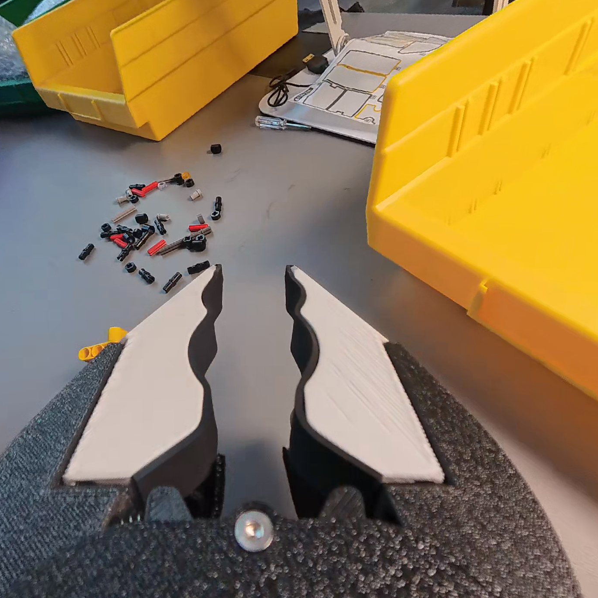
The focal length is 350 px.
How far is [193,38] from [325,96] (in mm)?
153

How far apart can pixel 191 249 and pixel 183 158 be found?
13.6 cm

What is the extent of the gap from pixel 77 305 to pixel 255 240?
139 mm

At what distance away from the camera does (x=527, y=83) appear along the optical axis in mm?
196

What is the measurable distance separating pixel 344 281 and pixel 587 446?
0.129 meters

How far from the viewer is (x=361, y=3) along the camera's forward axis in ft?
8.118

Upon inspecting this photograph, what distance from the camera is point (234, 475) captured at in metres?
0.159

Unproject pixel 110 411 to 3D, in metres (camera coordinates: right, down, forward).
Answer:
(-0.041, 0.024, 0.070)

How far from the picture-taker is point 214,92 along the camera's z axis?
0.398 metres

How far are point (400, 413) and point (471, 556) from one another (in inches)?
1.04

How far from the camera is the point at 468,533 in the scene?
0.058 meters

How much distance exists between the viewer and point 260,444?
0.166 m

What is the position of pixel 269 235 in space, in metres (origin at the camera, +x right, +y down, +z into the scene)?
(-0.024, -0.046, 0.253)

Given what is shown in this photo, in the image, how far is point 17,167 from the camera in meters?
0.392

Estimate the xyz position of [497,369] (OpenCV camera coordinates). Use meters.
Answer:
(0.090, 0.033, 0.175)

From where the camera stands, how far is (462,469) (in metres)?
0.068

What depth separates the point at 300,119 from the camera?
13.03 inches

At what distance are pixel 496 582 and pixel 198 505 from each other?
0.135 metres
